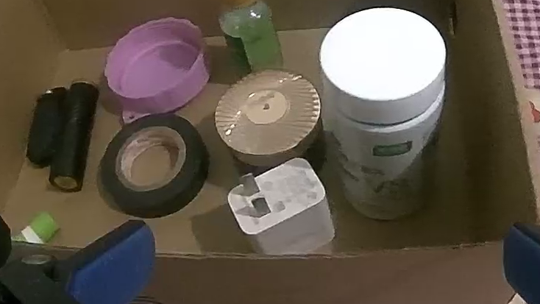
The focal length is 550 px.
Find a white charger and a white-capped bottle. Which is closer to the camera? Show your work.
White charger: pixel (282, 204), depth ≈ 25.3 cm
White-capped bottle: pixel (385, 110), depth ≈ 22.2 cm
Compare the depths: 22.2 < 25.3
Answer: white-capped bottle
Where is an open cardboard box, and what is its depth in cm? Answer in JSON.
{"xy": [505, 59], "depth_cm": 22.8}
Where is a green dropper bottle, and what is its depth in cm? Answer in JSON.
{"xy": [248, 15], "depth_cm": 32.9}
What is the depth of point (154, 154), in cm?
34.7
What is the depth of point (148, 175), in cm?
33.9
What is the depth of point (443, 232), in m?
0.294
